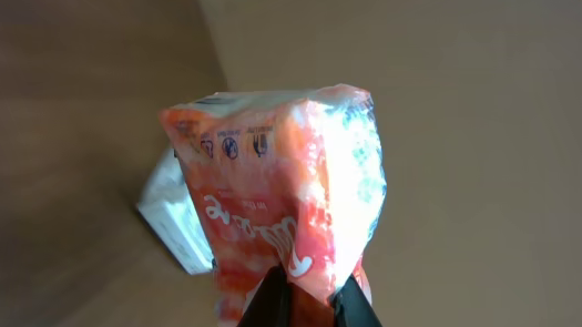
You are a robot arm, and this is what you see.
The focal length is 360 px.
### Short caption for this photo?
Gripper holding a crinkled packet

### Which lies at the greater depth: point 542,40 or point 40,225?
point 542,40

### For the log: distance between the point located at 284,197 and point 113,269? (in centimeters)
20.9

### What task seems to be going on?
The gripper seems to be picking up or moving an item.

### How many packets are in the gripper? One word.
One

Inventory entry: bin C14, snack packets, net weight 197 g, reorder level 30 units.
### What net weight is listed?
The listed net weight is 197 g.

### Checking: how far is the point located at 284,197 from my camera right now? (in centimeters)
7.8

